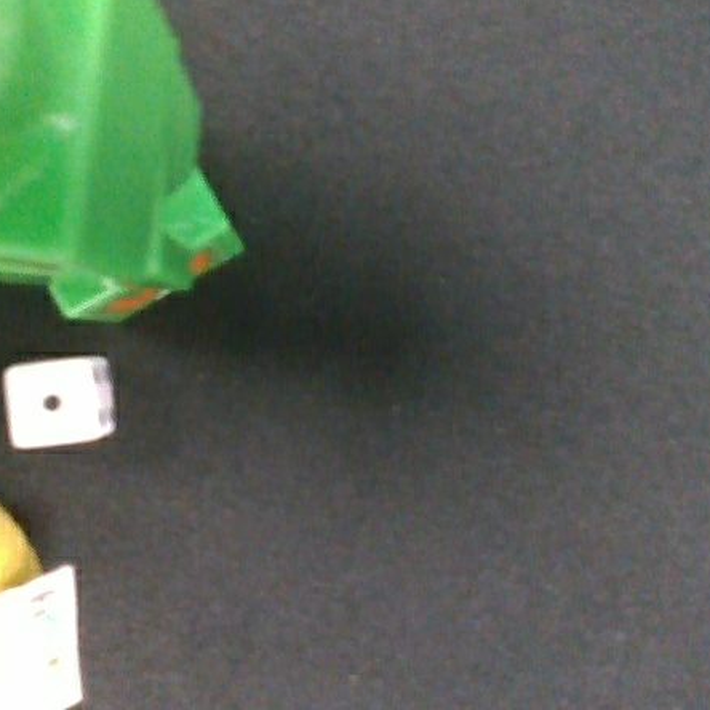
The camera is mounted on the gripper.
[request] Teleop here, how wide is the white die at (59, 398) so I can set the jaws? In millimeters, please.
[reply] Approx. 20 millimeters.
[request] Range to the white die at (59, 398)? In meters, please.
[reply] Approx. 0.182 meters.
